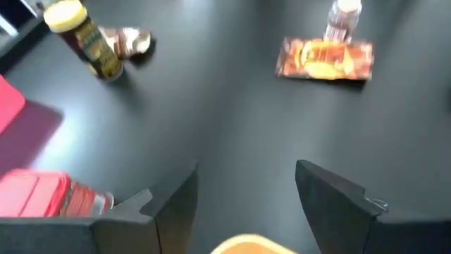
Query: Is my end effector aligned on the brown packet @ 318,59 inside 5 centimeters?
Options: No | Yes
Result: No
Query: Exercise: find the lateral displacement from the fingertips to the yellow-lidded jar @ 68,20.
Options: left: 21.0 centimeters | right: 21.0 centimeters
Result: left: 21.0 centimeters
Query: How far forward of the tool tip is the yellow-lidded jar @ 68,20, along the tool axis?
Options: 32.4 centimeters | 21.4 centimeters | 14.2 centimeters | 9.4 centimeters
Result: 21.4 centimeters
